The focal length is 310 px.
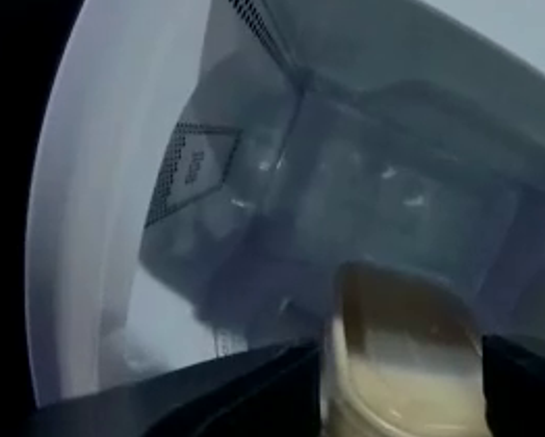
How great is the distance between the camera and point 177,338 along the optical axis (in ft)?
0.602

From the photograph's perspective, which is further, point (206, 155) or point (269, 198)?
point (269, 198)

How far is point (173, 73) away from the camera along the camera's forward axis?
7.6 cm

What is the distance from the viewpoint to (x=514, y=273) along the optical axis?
0.268m

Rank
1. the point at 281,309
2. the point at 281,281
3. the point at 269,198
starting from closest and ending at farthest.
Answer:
the point at 281,309 < the point at 281,281 < the point at 269,198

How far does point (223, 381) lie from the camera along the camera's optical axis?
68mm

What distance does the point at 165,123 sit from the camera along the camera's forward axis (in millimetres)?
84

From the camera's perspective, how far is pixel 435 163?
0.309m

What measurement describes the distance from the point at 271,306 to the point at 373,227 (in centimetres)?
15.6

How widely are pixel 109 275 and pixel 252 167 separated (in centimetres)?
22.6

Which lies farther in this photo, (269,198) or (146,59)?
(269,198)

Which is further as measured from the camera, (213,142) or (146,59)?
(213,142)

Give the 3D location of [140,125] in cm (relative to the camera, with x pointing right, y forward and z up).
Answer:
(-3.3, 7.7, 2.1)

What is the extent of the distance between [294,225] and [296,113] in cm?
12.2

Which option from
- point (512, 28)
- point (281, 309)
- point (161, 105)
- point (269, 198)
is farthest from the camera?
point (269, 198)

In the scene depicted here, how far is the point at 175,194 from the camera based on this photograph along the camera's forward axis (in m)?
0.192

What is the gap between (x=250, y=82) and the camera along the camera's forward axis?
0.170 m

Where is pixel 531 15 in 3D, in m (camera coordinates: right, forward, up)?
(0.056, 0.047, 0.048)

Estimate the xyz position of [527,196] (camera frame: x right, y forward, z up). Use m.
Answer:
(0.282, 0.274, 0.020)

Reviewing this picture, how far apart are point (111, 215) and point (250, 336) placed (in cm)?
15.2

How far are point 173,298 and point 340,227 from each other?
207mm

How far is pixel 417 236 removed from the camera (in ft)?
1.096

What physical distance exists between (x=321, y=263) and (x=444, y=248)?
0.146 metres
